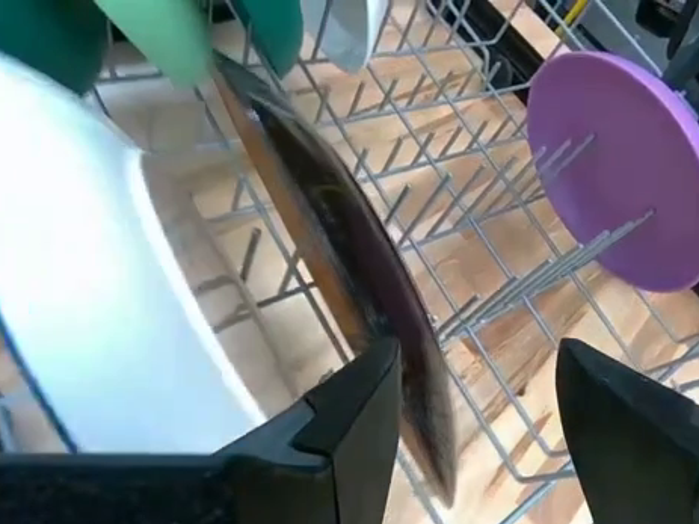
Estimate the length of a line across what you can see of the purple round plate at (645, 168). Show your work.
Real span ≈ 17.9 cm
Edges: (562, 56), (695, 283)
Span in pixels = √((695 - 562)² + (283 - 56)²) = 263 px
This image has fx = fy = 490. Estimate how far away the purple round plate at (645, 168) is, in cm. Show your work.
Distance = focal length · real span / span in pixels = 490 · 17.9 / 263 = 33.3 cm
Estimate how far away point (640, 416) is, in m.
0.069
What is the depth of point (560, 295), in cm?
48.7
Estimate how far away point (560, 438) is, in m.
0.412
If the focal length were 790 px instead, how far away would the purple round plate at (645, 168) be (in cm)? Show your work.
Distance = focal length · real span / span in pixels = 790 · 17.9 / 263 = 53.8 cm
